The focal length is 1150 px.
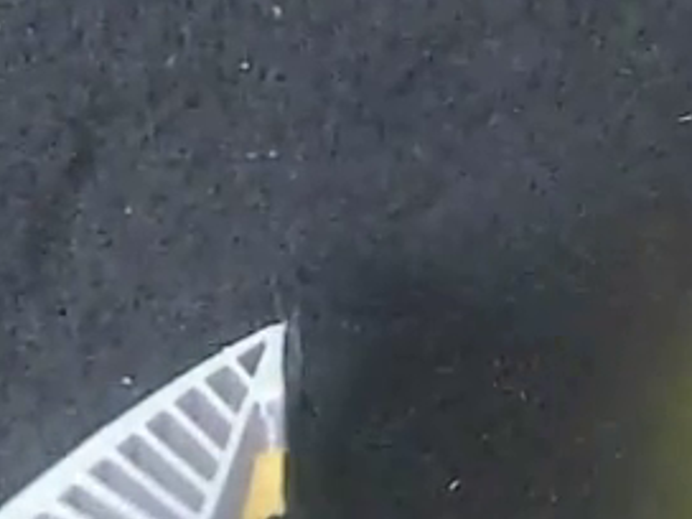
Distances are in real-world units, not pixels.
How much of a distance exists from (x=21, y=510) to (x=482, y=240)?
0.06 meters

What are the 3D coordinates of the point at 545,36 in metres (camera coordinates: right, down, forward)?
(0.024, -0.027, 0.138)

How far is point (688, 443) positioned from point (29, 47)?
0.303ft

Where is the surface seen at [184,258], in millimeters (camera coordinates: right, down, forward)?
(-19, 0, 138)

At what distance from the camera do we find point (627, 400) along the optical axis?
0.464ft

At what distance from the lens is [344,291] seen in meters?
0.14

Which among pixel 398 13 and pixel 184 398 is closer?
pixel 184 398

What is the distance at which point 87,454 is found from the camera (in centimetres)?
10.5

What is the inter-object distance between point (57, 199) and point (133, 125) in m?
0.01

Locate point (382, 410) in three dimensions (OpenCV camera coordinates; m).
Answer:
(0.004, 0.018, 0.140)

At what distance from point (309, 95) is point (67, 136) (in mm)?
29

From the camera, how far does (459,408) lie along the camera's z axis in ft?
0.46

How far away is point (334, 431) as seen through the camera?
5.52 inches

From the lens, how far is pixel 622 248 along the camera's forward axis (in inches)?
5.53

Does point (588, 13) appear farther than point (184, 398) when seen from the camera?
Yes

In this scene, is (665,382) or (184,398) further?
(665,382)

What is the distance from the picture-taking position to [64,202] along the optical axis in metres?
0.14

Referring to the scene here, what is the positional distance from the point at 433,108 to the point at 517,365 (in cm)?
3.3

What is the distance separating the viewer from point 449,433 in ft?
0.46

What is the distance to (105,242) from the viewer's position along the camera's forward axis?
138 mm

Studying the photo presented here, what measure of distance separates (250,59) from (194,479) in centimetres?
5.4
